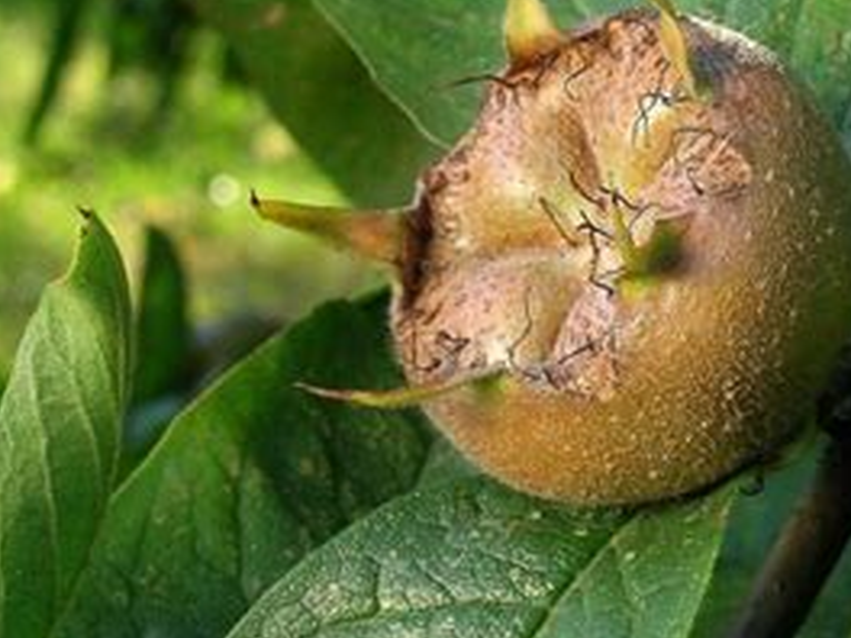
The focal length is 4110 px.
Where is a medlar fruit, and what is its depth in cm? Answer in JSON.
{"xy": [623, 256], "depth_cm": 31.7}
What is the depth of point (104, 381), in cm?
31.6
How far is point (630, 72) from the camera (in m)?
0.326
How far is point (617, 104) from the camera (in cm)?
32.5
